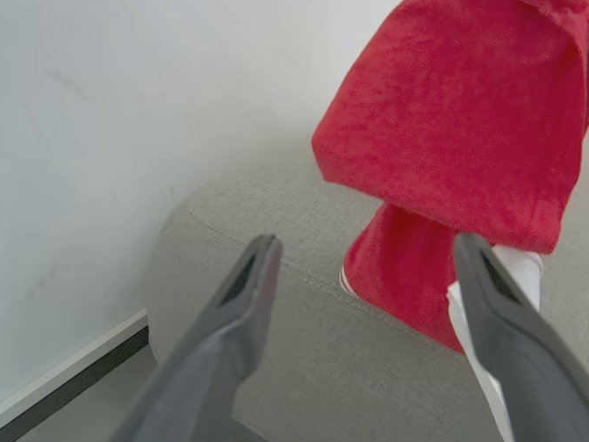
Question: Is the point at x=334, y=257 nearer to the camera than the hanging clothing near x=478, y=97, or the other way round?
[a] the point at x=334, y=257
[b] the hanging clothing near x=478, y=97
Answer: b

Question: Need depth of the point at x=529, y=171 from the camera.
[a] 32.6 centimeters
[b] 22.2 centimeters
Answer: b

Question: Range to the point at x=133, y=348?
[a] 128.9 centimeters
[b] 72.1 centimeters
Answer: b

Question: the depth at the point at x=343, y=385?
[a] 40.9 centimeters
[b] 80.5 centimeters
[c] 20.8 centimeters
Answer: a

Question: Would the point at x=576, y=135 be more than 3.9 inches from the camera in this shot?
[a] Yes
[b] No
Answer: a

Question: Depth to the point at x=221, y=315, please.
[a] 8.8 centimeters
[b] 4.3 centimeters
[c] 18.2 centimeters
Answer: a

